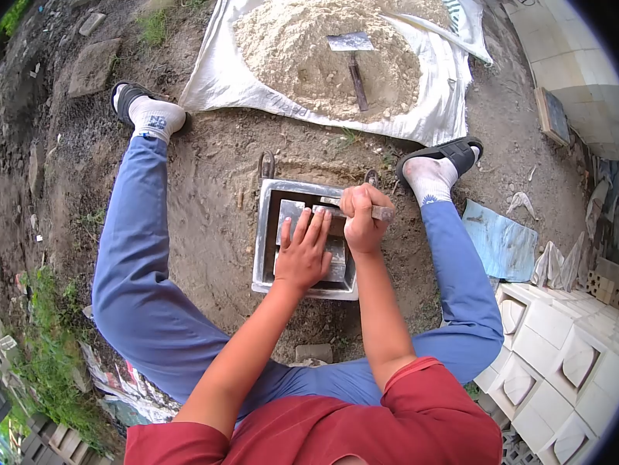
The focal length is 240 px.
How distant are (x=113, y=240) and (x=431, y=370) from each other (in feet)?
1.791

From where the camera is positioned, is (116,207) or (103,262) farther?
(116,207)

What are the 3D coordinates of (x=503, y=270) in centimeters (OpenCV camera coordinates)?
(77.3, 13.8, 69.9)

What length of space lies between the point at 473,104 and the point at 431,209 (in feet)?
1.639

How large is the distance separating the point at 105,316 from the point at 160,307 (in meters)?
0.096

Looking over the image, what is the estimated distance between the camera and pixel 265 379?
0.394 meters

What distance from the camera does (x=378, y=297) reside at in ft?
1.213

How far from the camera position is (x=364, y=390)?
0.429 metres

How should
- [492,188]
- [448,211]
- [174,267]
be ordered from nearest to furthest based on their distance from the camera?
[448,211] < [174,267] < [492,188]

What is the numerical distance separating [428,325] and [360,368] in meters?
0.401

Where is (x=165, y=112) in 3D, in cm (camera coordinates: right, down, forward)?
(-33.5, -28.9, 43.8)

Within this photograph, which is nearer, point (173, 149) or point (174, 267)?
point (173, 149)

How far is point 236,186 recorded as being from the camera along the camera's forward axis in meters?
0.582

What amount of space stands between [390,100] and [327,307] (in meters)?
0.609

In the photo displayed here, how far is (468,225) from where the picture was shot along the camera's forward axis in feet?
2.242

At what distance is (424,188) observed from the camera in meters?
0.536

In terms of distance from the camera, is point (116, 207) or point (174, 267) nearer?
point (116, 207)

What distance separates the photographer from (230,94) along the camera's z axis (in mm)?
508

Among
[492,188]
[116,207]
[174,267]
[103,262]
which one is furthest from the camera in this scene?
[492,188]

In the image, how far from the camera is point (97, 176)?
0.494 m

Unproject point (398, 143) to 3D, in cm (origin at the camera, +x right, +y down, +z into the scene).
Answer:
(25.5, -25.1, 60.9)

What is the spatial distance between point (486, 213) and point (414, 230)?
0.328 meters

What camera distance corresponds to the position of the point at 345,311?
67.6 cm
